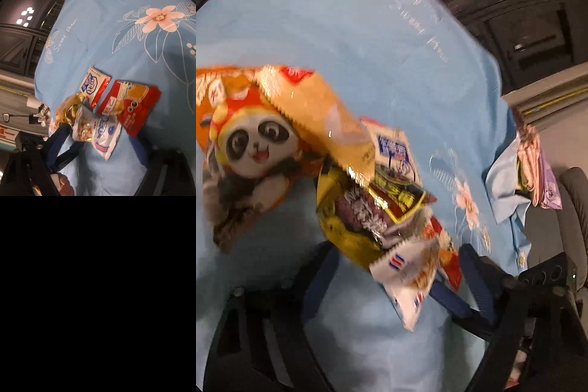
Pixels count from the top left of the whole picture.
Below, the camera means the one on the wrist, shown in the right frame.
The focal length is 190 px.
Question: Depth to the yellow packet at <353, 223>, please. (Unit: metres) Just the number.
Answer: 0.098

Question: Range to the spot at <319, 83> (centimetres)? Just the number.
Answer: 8.0

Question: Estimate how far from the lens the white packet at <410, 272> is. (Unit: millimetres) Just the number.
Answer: 109

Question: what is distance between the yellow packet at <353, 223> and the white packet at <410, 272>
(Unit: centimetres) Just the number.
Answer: 4.8

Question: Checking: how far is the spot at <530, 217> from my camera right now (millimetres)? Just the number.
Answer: 662

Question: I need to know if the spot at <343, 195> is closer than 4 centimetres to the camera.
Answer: nope

